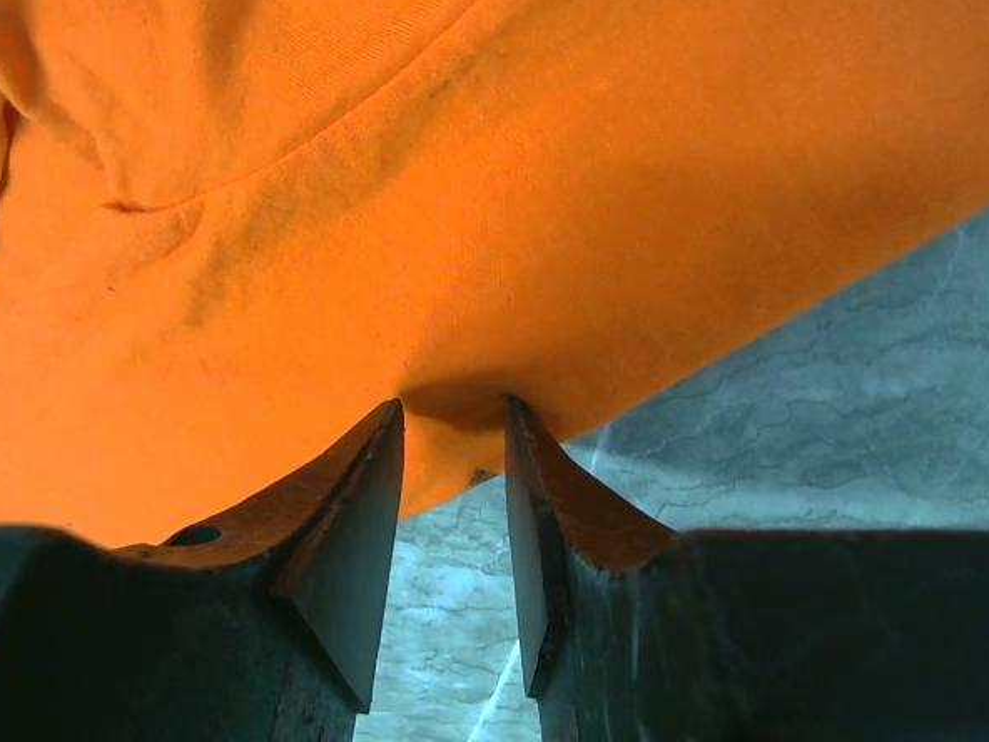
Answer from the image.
What is the current distance between the fingertips and the orange cloth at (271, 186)? Give it in m.
0.063
